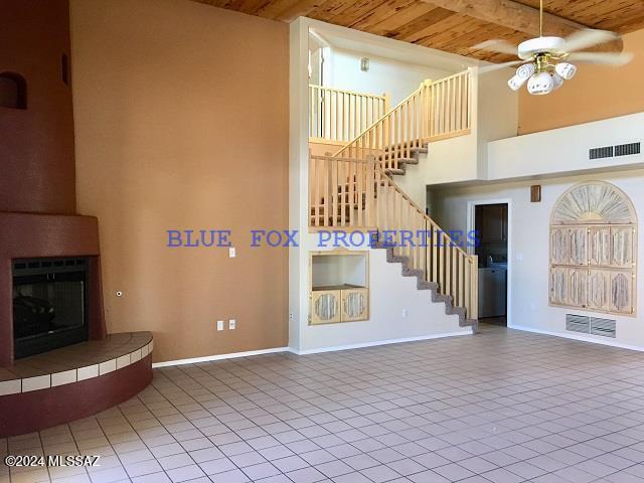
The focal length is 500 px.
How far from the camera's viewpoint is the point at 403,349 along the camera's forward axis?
654 cm

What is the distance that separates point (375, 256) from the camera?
22.4ft

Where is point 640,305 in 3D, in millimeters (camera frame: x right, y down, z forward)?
(4135, 830, 6555)

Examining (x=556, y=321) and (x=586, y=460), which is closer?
(x=586, y=460)

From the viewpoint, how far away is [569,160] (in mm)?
6754

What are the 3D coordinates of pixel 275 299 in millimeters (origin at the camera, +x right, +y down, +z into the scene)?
(-584, 722, 6301)

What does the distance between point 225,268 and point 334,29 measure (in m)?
3.28

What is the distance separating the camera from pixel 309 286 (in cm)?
625

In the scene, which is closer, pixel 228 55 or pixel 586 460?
pixel 586 460

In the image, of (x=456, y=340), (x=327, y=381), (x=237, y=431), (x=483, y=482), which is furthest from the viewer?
(x=456, y=340)

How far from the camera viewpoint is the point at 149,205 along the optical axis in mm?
5473

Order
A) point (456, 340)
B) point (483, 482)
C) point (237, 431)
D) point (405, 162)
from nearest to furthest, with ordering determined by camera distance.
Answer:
point (483, 482) → point (237, 431) → point (456, 340) → point (405, 162)

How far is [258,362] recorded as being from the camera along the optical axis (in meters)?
5.79

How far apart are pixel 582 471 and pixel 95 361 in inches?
143

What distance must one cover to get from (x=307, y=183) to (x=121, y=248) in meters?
2.28

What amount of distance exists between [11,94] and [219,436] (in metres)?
3.36

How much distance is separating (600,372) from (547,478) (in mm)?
2955

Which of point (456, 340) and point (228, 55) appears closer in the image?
point (228, 55)

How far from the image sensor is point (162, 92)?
551cm

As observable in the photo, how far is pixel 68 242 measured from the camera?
4520mm

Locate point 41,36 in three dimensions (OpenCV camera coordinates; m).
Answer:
(-2.44, -1.78, 4.39)

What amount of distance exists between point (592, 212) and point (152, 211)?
5.85m

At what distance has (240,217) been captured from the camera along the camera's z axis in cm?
604
